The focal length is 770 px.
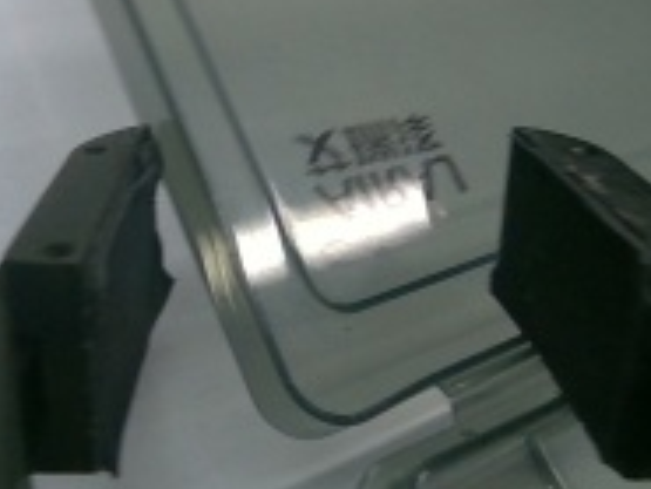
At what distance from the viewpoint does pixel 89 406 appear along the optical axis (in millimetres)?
72

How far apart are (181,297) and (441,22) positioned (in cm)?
10.2

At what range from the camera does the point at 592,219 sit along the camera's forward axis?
0.080 m

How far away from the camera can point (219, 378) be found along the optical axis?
120 mm

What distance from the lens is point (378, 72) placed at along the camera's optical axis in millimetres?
164

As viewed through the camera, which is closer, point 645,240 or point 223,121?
point 645,240

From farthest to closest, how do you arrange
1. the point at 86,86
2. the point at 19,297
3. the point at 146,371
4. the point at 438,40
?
the point at 438,40 > the point at 86,86 > the point at 146,371 > the point at 19,297

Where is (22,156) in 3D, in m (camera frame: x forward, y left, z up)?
(0.127, 0.052, 0.015)

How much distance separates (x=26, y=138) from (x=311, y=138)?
52 millimetres

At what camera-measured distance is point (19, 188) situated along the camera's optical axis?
12.4 centimetres

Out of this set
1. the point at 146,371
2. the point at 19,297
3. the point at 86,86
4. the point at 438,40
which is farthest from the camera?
the point at 438,40

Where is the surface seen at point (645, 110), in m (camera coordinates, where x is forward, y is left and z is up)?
(0.192, -0.078, 0.033)

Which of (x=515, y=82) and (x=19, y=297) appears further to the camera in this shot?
(x=515, y=82)

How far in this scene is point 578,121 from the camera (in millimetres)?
181

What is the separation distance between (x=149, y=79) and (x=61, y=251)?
0.075 metres

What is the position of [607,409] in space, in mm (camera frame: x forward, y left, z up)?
(80, -27, -16)

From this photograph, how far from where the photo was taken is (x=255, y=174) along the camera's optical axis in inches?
5.07

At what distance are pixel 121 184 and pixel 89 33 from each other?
0.247 ft

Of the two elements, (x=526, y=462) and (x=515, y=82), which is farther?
(x=515, y=82)

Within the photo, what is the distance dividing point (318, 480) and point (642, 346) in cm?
5.9

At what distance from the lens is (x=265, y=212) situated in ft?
0.401

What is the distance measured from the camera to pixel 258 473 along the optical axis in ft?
0.379
